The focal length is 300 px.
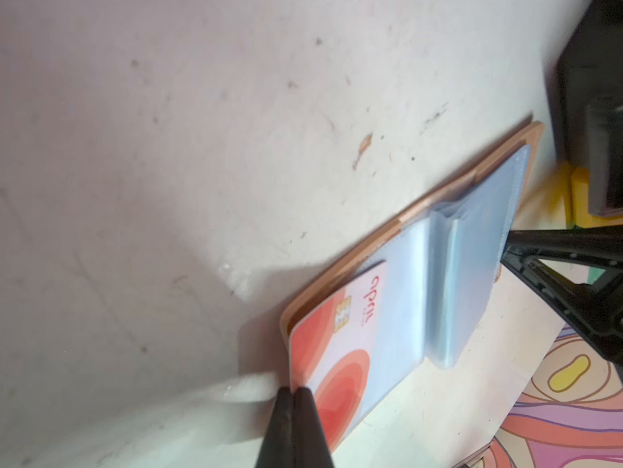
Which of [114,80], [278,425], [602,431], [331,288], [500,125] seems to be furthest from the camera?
[602,431]

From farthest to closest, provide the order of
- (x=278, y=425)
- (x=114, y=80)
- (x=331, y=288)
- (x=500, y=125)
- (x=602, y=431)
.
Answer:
(x=602, y=431) > (x=500, y=125) > (x=331, y=288) > (x=278, y=425) > (x=114, y=80)

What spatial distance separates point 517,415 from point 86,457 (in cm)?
87.8

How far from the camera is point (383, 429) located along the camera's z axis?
0.666 ft

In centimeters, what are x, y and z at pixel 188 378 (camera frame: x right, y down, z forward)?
(-3.6, 3.9, 8.3)

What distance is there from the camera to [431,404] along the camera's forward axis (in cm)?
25.5

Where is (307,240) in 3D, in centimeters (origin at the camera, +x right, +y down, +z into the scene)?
(-0.1, 0.2, 9.0)

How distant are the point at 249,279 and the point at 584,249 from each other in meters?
0.18

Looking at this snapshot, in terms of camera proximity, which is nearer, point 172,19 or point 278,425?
point 172,19

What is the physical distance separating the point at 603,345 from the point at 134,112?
0.804ft

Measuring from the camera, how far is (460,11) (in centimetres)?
9.2

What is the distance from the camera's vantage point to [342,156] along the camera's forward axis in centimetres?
8.5

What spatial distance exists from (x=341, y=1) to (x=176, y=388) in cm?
10.1

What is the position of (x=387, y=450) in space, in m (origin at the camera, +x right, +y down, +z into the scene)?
(0.056, 0.152, 0.228)

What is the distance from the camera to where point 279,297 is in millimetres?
93

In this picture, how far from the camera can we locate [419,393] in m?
0.22

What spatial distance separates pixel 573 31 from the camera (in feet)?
0.48

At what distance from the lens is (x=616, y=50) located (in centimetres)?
13.4

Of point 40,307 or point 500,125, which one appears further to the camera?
point 500,125

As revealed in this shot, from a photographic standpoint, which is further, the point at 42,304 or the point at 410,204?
the point at 410,204

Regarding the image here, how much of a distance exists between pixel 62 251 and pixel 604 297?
25.0 centimetres

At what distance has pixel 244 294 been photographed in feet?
0.28

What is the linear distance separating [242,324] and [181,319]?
0.064ft
